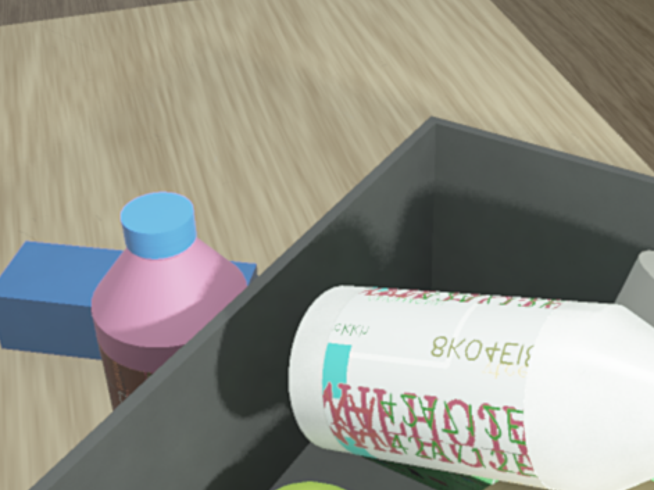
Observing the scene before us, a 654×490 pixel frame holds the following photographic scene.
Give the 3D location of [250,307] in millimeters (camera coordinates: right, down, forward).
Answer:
(-31, 26, 448)

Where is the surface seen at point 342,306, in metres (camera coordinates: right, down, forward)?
(0.006, 0.022, 0.400)

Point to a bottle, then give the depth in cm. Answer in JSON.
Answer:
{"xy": [520, 390], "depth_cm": 34.2}

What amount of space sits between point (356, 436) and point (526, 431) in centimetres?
7.1

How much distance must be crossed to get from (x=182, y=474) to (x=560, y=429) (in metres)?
0.17

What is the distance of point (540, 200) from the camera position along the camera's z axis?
54.3 cm

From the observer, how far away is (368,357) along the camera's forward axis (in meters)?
0.38

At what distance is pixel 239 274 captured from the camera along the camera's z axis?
485mm

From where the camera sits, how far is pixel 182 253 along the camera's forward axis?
0.46 m

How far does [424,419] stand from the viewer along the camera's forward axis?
14.35 inches

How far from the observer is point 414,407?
1.200ft

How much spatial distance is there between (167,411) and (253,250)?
0.26 m

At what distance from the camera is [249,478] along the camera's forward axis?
19.43 inches

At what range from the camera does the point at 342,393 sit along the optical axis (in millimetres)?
384

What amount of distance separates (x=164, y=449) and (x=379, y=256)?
0.17 meters
